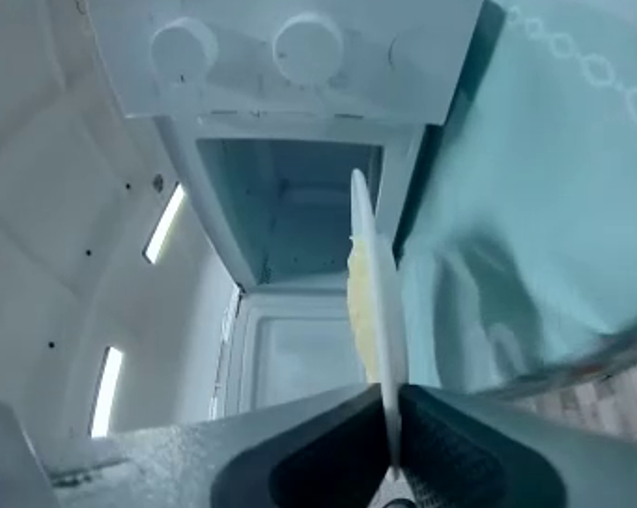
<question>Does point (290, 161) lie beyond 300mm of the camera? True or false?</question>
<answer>true</answer>
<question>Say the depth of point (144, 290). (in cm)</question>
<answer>Around 368.9cm.</answer>
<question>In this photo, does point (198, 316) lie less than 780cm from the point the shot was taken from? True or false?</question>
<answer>true</answer>
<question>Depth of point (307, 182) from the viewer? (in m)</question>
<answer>Looks like 0.583m.</answer>
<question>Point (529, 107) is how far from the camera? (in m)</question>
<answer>0.103m, roughly.</answer>
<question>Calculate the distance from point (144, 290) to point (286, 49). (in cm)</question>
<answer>Estimated: 427.6cm.</answer>
